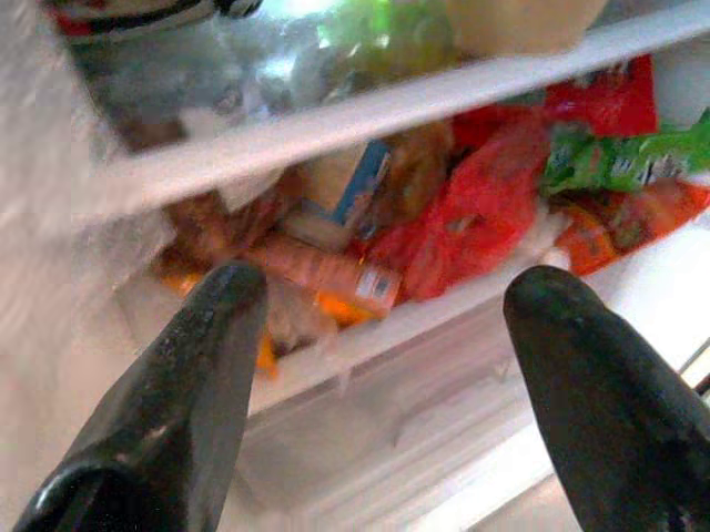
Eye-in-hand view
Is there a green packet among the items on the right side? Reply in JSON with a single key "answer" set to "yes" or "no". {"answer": "yes"}
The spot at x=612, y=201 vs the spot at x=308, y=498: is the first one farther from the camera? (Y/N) N
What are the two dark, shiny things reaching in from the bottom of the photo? They are the fingers of the gripper.
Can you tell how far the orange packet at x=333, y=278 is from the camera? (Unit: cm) ~37.7 cm
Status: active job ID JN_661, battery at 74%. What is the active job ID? The active job ID is JN_661.
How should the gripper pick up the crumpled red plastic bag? Pinch it gently and lift slowly
